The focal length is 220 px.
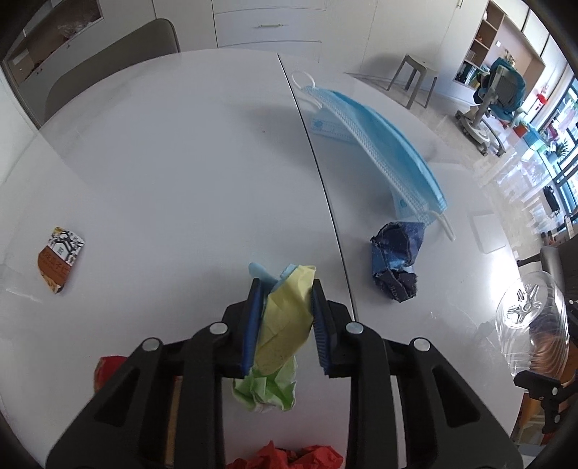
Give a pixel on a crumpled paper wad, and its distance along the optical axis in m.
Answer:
(280,336), 0.094 m

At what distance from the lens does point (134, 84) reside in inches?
9.92

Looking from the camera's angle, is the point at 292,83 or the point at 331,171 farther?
the point at 292,83

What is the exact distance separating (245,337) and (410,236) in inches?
4.13

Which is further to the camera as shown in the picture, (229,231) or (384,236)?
(229,231)

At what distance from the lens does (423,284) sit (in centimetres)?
14.3

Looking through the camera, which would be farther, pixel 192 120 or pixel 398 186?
pixel 192 120

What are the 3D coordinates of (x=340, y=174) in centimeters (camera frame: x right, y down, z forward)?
(4.7, -5.2, 17.7)

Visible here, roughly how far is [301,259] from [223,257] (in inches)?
2.07

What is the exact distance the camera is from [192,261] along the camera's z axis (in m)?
0.145

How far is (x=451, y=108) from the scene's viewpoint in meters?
1.579

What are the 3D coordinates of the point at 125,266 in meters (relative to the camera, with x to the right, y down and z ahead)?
(-0.124, 0.024, 0.141)

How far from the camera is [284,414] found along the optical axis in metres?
0.108

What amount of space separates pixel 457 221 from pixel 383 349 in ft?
0.575

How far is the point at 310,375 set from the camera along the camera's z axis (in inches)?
4.70

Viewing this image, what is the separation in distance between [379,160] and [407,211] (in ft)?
0.145

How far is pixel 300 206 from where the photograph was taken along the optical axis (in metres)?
0.164

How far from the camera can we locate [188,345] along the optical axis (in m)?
0.063
